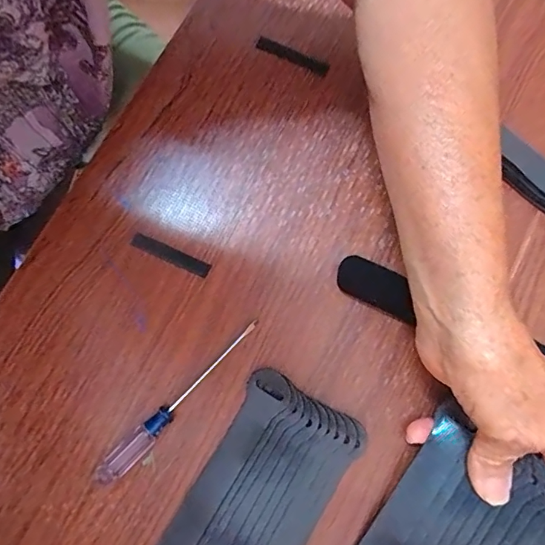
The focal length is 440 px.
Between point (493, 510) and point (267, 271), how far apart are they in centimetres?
18.6

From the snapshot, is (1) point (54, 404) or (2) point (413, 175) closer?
(2) point (413, 175)

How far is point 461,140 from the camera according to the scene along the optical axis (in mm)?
217

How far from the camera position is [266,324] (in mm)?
287

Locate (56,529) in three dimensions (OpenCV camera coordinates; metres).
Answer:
(-0.128, 0.153, 0.263)

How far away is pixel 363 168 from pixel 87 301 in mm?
204

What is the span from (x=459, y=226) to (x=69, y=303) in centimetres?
23.6

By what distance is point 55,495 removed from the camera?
0.266 metres

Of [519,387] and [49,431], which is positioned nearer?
[519,387]

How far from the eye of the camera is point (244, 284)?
0.952 ft

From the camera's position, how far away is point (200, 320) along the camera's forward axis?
287mm

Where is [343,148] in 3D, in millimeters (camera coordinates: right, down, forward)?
(49, -86, 309)

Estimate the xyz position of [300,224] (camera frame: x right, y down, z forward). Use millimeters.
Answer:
(19, -32, 298)

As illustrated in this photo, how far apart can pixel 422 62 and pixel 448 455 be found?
216 millimetres

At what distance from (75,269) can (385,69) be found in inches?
8.74

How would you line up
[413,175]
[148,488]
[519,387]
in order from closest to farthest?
[519,387], [413,175], [148,488]

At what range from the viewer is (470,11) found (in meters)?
0.219

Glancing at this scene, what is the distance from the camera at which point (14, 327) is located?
0.921 ft

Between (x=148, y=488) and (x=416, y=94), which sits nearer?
(x=416, y=94)

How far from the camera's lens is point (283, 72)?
319mm

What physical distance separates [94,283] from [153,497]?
13.7 cm

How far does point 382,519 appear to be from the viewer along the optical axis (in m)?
0.265

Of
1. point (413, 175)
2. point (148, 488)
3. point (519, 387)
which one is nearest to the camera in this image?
point (519, 387)
